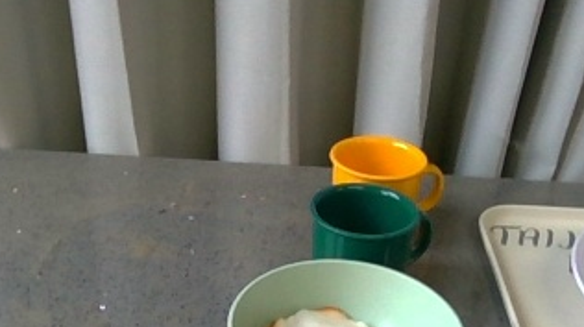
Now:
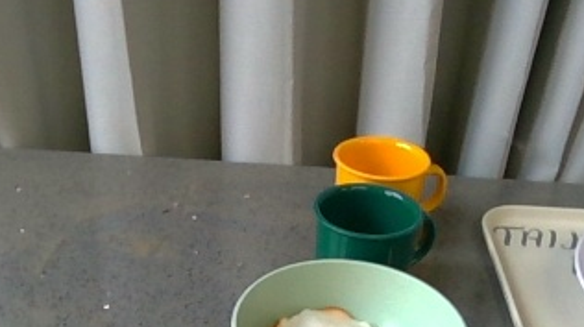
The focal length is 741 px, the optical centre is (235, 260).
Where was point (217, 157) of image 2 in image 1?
[214, 157]
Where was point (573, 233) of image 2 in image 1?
[570, 232]
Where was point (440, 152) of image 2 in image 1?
[437, 151]
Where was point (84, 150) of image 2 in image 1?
[80, 151]
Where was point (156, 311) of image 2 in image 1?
[152, 311]
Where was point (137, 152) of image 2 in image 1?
[134, 152]
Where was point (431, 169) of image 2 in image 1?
[428, 168]
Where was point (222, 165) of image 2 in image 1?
[219, 165]
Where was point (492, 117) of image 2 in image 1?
[489, 116]
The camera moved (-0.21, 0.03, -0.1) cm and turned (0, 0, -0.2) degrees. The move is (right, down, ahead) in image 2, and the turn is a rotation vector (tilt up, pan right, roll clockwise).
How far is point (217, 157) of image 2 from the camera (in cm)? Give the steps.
In image 1: (214, 157)
Lens distortion: small
Corrected for the turn = (214, 157) rotated by (0, 0, 0.2) degrees = (214, 157)
Shift in x = 214 − 217 = -3 px, too small to triangulate
Depth by eye ≈ 75.8 cm
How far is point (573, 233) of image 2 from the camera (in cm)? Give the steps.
In image 1: (570, 232)
Lens distortion: small
Corrected for the turn = (570, 232) rotated by (0, 0, 0.2) degrees = (570, 233)
Shift in x = 570 − 573 = -3 px, too small to triangulate
Depth by eye ≈ 59.5 cm
